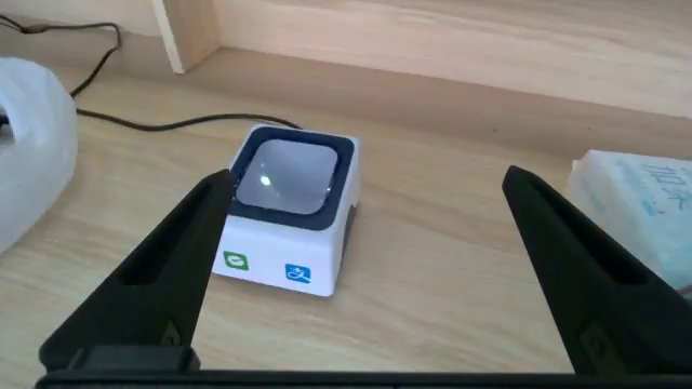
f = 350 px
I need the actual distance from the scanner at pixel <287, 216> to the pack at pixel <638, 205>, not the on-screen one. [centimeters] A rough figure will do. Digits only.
25
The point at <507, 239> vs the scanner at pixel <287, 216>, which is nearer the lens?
scanner at pixel <287, 216>
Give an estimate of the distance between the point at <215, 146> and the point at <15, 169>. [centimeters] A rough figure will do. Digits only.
17
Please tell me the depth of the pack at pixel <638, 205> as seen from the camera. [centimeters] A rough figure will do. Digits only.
25
